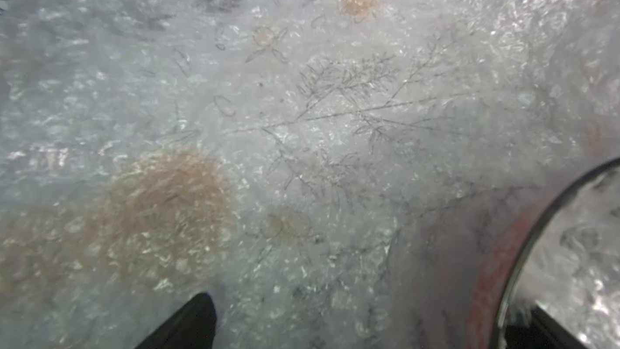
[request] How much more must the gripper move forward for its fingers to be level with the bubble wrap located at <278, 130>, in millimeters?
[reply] Roughly 48 mm.
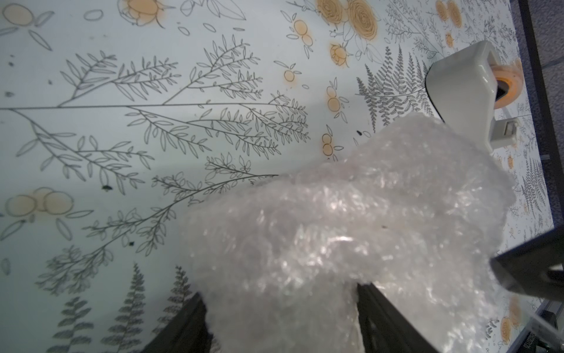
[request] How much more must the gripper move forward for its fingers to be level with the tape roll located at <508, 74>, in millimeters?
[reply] Roughly 157 mm.
